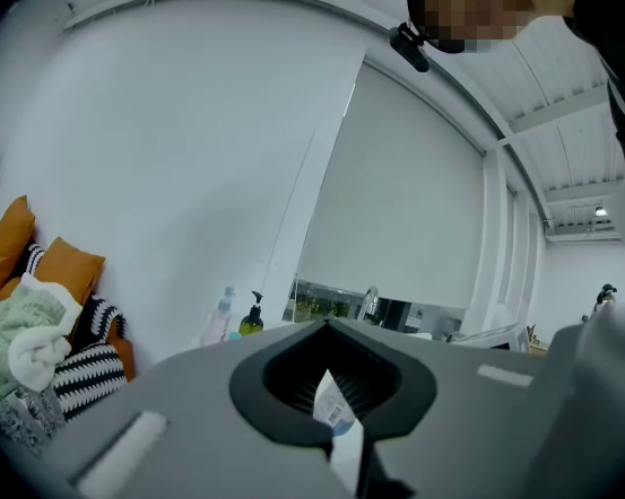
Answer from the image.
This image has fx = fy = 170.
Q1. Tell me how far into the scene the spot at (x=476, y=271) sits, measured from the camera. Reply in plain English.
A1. Looking through the camera, the spot at (x=476, y=271) is about 112.5cm away.

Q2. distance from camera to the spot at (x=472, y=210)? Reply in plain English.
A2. Along the camera's viewing axis, the spot at (x=472, y=210) is 109.0cm out.

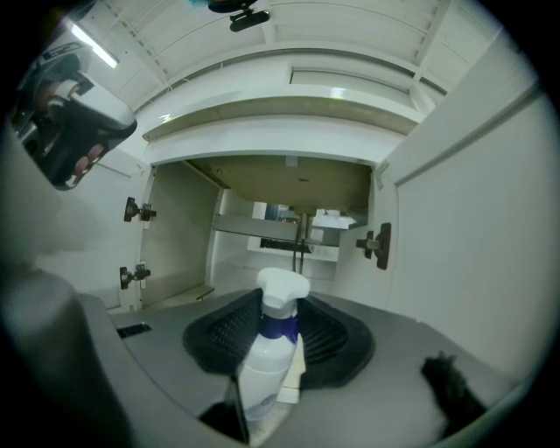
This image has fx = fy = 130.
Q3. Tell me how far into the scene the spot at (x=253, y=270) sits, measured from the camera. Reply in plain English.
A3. Looking through the camera, the spot at (x=253, y=270) is about 66.2cm away.

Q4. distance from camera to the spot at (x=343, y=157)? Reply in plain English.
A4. Along the camera's viewing axis, the spot at (x=343, y=157) is 19.2cm out.

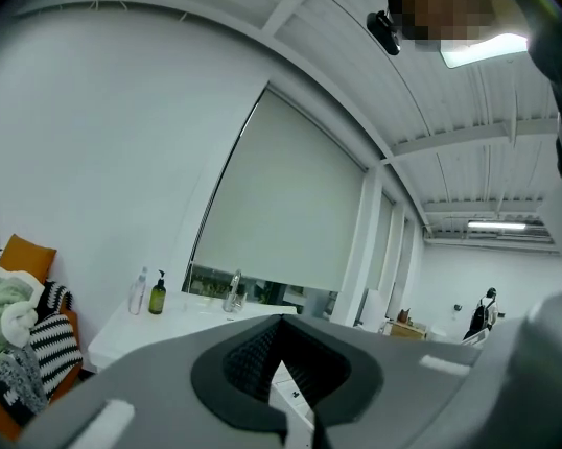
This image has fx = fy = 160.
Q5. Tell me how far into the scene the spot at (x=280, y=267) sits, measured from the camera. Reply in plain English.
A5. Looking through the camera, the spot at (x=280, y=267) is about 121.6cm away.

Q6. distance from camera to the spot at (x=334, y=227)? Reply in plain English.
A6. Along the camera's viewing axis, the spot at (x=334, y=227) is 158.5cm out.

